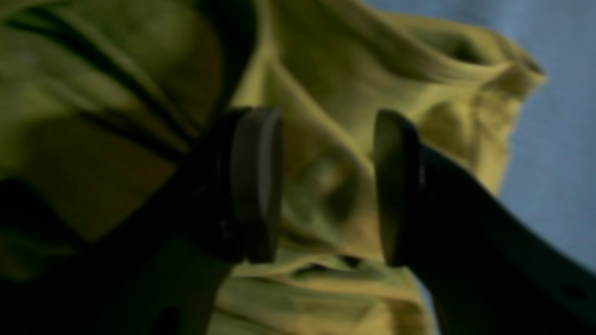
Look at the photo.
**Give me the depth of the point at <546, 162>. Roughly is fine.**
The camera is separated from the point at <546, 162> by 20 cm.

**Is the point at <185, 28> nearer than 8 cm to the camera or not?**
Nope.

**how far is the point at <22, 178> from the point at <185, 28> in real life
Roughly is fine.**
Between the point at <185, 28> and the point at <22, 178>, the distance is 7 cm.

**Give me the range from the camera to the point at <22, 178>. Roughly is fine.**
The range from the camera to the point at <22, 178> is 13 cm.

